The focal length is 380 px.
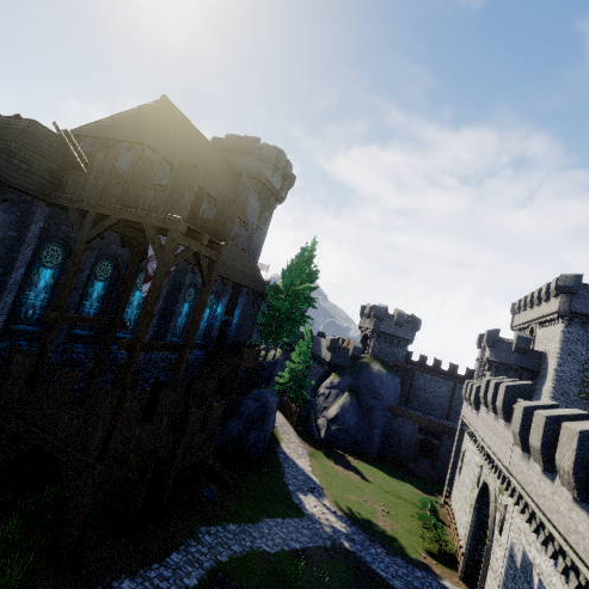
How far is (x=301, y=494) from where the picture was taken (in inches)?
1192

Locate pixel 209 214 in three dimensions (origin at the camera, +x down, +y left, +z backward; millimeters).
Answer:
(-6805, 7136, -31341)

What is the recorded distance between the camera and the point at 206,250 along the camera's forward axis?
14.6m

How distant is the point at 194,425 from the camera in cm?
1729

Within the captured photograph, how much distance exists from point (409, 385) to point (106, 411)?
155 feet

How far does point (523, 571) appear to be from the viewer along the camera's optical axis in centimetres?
1601

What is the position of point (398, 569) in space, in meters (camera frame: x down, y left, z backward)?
(16.11, -6.10, -24.31)

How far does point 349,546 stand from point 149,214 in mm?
23265

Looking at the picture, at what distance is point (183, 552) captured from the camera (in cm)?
1575

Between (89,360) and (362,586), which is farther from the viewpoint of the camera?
(362,586)

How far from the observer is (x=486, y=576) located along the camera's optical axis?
20605 millimetres

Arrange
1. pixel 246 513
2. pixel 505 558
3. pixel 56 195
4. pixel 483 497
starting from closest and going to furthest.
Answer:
pixel 56 195 < pixel 505 558 < pixel 246 513 < pixel 483 497

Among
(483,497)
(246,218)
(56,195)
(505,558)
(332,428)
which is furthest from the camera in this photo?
(332,428)

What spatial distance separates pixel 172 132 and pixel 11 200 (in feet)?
49.2

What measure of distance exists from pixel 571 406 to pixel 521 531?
23731mm

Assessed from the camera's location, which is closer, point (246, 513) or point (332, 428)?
point (246, 513)

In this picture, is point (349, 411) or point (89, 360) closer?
point (89, 360)

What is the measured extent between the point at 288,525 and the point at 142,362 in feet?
43.3

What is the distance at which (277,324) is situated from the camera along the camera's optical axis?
35736mm

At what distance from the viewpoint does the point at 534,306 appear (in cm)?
4614

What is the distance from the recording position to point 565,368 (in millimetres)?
36056

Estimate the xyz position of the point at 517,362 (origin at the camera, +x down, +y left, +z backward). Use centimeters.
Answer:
(685, -2313, -4113)

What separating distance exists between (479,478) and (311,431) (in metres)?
23.2
